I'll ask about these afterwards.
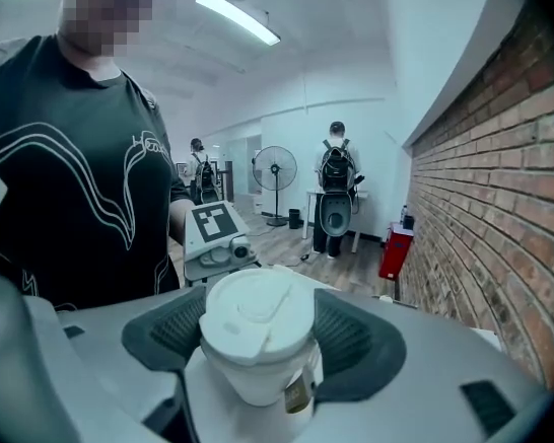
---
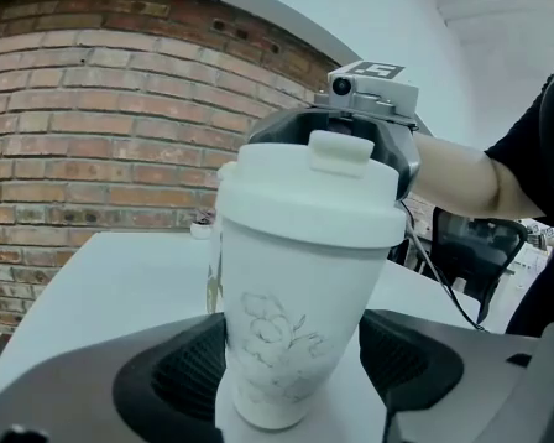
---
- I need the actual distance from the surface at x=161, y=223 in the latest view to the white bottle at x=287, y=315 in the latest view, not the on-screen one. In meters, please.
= 0.52
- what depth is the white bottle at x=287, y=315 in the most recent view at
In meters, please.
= 0.06
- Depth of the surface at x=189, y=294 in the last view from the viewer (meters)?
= 0.26
